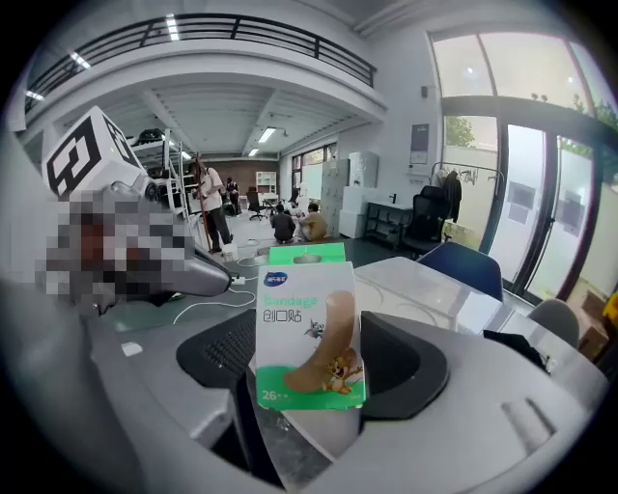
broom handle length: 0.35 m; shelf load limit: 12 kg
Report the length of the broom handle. 0.35 m
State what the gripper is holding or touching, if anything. The gripper is holding a green and white box of bandages.
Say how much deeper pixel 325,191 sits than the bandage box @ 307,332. 3.1 m.
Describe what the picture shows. A fisheye view from a gripper shows a small box held up over a table in a bright workshop-like room, with several people in the background and large glass doors on the right.
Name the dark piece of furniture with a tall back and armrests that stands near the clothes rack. It is a black office chair.
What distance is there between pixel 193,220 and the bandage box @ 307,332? 2.9 m.
